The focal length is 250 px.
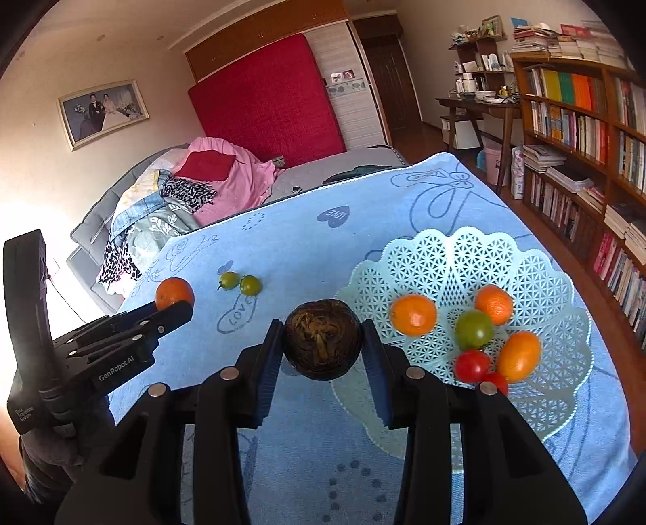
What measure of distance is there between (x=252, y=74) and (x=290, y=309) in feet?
11.039

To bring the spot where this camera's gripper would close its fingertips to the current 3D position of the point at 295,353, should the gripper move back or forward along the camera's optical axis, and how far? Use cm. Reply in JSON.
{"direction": "back", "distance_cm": 1.9}

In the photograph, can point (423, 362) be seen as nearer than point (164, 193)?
Yes

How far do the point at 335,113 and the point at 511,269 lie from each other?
3.287 meters

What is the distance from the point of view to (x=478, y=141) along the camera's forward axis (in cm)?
215.8

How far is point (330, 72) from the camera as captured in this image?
2.590 m

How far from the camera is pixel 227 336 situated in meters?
0.306

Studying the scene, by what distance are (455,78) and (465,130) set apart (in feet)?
2.864

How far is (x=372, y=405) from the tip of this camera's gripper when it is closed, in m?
0.069

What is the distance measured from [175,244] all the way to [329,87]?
319.2 cm

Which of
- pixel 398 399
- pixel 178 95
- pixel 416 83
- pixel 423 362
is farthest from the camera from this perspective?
pixel 416 83

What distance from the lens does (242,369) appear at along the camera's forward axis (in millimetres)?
81

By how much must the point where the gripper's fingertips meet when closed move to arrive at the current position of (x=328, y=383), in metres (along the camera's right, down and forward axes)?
(0.007, 0.075, 0.088)

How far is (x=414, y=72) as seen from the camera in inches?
139.98

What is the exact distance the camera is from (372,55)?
12.180 feet

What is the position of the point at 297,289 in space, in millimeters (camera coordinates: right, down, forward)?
(-30, 33, 331)

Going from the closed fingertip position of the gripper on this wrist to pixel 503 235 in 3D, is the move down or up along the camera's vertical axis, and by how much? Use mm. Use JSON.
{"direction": "up", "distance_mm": 66}

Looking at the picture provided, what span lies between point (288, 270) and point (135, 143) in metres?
2.644

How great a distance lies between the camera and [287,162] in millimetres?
3046

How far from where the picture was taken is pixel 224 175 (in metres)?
1.708

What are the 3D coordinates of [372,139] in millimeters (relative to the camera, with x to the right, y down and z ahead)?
(737, -1746, 3094)

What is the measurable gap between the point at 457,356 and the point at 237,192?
1698 mm

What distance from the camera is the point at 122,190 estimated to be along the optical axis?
1.494 m

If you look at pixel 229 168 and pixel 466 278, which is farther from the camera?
pixel 229 168

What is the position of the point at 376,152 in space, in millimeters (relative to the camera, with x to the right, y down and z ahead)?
(490, -967, 1944)

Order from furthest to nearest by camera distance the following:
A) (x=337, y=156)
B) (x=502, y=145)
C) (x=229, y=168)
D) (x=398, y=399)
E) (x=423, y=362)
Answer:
(x=337, y=156)
(x=229, y=168)
(x=502, y=145)
(x=423, y=362)
(x=398, y=399)

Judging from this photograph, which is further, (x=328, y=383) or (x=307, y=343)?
(x=328, y=383)
